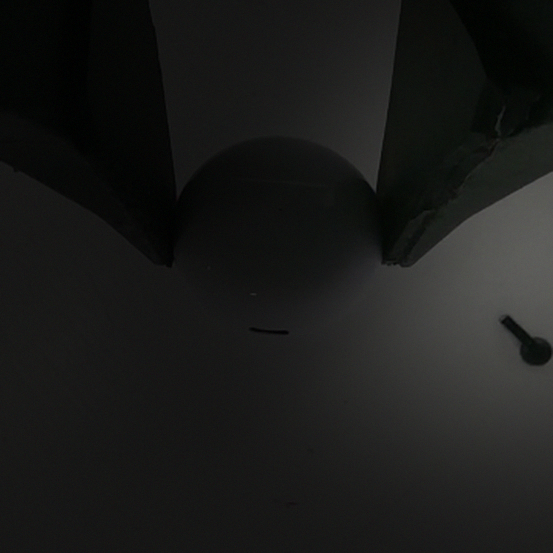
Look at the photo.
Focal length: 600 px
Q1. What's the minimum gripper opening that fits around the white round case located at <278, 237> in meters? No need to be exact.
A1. Just about 0.05 metres.

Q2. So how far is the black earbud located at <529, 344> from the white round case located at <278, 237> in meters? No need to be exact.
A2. About 0.23 metres.

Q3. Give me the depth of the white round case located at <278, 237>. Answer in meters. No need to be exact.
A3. Roughly 0.13 metres from the viewpoint.

